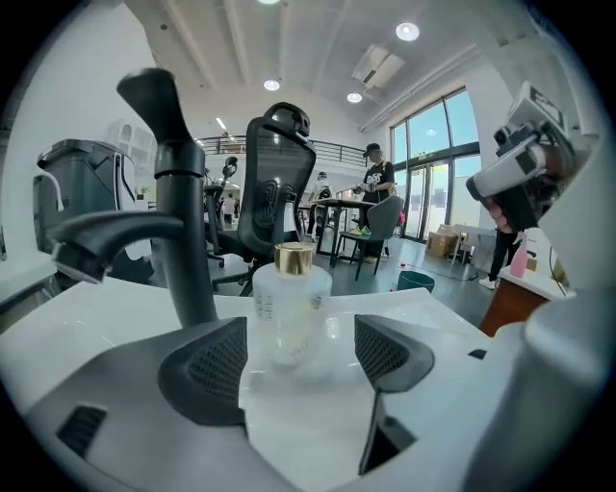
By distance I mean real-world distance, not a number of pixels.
pixel (372, 274) to pixel (215, 132) dist:
7.07 metres
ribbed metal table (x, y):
no ribbed metal table in this image
pixel (372, 188) depth value:
1.57 metres
office chair (x, y):
(274, 183)
